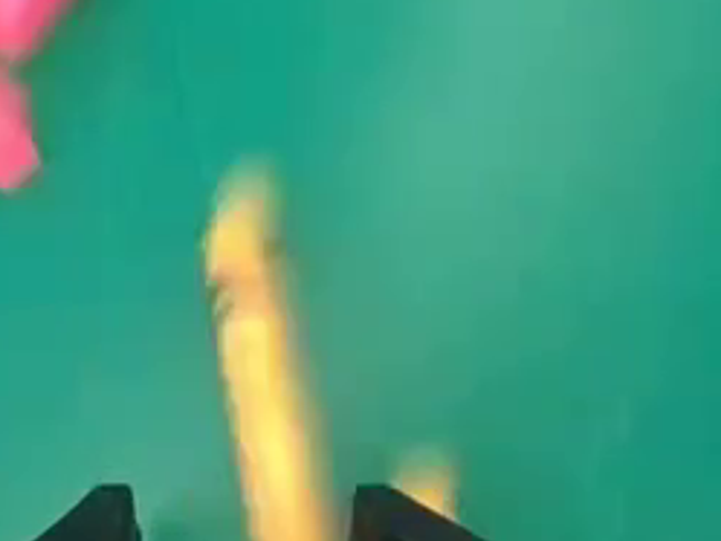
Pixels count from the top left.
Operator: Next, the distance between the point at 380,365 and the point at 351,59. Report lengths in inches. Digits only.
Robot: 1.8
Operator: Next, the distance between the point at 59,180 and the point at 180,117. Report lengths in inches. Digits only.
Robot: 0.8
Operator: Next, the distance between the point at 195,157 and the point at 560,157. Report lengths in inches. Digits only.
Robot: 2.0
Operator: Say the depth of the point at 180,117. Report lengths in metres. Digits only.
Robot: 0.137
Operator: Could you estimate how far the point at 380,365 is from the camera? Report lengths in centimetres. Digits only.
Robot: 12.8
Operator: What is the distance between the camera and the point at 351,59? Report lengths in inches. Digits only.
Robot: 5.6
